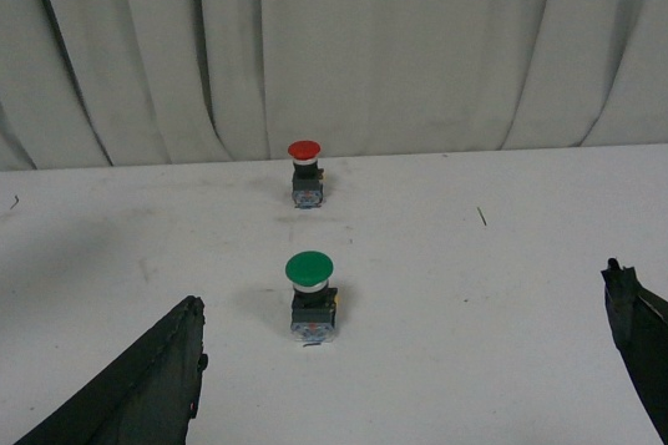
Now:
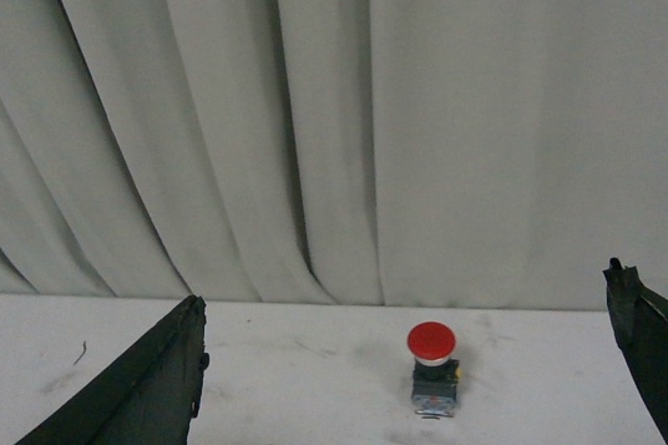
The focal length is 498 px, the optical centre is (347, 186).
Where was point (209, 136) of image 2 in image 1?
[136, 7]
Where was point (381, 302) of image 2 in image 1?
[268, 155]
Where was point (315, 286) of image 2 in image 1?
[216, 139]
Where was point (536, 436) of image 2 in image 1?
[373, 211]
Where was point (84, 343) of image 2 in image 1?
[15, 196]
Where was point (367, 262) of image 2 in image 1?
[256, 118]
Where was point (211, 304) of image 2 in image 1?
[127, 167]
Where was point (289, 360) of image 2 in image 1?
[199, 192]
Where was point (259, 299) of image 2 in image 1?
[170, 160]
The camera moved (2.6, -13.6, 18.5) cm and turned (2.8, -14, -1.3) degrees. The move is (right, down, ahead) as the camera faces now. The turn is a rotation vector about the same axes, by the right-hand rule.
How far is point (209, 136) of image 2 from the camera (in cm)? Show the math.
Same point in image 1: (136, 7)
Lens distortion: small
With the camera's turn undone = (136, 7) rotated by (-2.8, 14, 1.3) degrees = (274, 42)
Parallax in y = 42 - 136 = -94 px
Pixels from centre = 42 - 186 = -144 px
Depth = (focal length * move down - pixels from centre * move ahead) / parallax = (498 * (-13.6) - (-144) * 18.5) / (-94) = (-6772.8 - (-2664)) / (-94) = -4108.8 / (-94) = 43.7 cm
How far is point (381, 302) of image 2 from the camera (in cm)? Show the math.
Same point in image 1: (268, 155)
Lens distortion: small
With the camera's turn undone = (268, 155) rotated by (-2.8, 14, 1.3) degrees = (391, 179)
Parallax in y = 179 - 302 = -123 px
Pixels from centre = 179 - 186 = -7 px
Depth = (focal length * move down - pixels from centre * move ahead) / parallax = (498 * (-13.6) - (-7) * 18.5) / (-123) = (-6772.8 - (-129.5)) / (-123) = -6643.3 / (-123) = 54.0 cm
